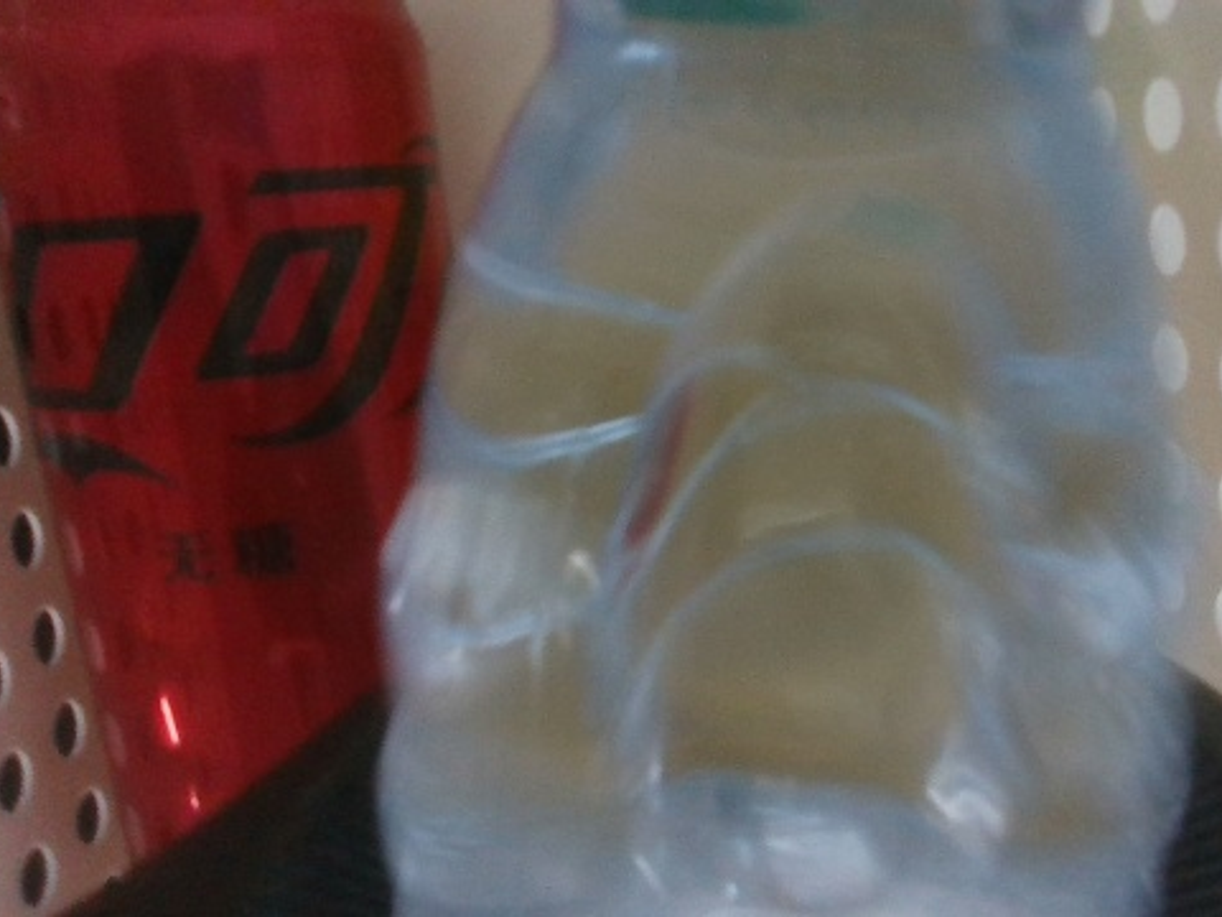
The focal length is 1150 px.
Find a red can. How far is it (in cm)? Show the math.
Location: (189, 383)
Edges: (37, 433), (428, 350)
Span in the image = sqrt((428 - 37)**2 + (433 - 350)**2) = 400 px
Actual span ~ 5.6 cm
Distance from the camera = focal length * actual span / span in the image = 1150 * 5.6 / 400 = 16.1 cm
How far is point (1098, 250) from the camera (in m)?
0.213
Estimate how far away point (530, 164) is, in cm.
21.3
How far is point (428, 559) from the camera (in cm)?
18.3
